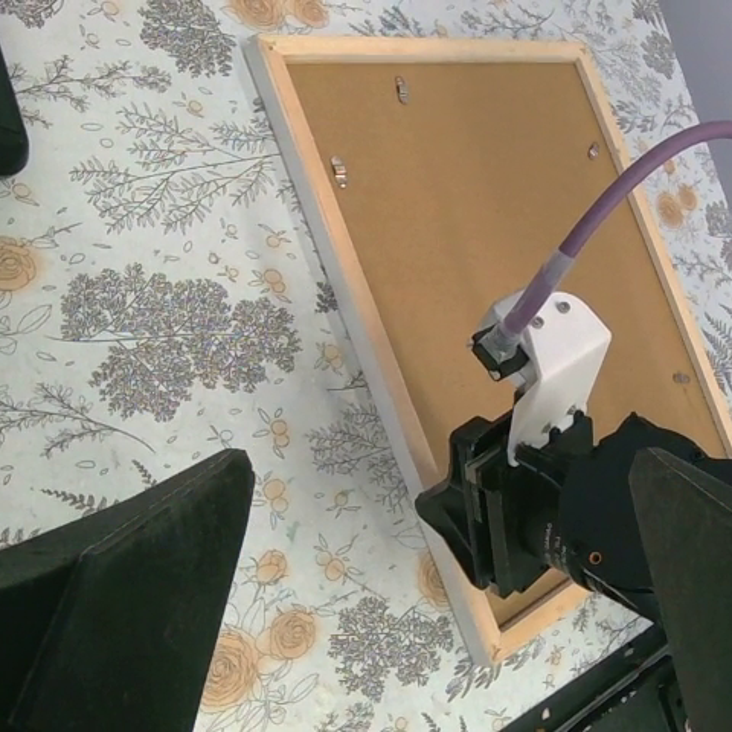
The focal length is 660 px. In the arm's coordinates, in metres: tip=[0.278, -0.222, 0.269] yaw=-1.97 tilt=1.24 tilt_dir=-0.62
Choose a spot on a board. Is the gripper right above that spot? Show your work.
Board: pixel (449, 138)
Going straight down, the gripper lands at: (187, 523)
Offset right in the picture ≈ 0.155 m
Offset up in the picture ≈ 0.301 m
Picture right, in the arm's axes = (cos(yaw), sin(yaw)) = (cos(-1.97), sin(-1.97)) = (-0.389, -0.921)
Picture up, in the arm's axes = (-sin(yaw), cos(yaw)) = (0.921, -0.389)
Move = offset right × picture right + offset up × picture up = 0.155 × (-0.389, -0.921) + 0.301 × (0.921, -0.389) = (0.217, -0.260) m
Target = tip + move = (0.278, -0.222) + (0.217, -0.260) = (0.495, -0.482) m
Distance to move = √(0.217² + (-0.260)²) = 0.339 m
Lined up (within 0.02 m)? 0.339 ≥ 0.02, so no
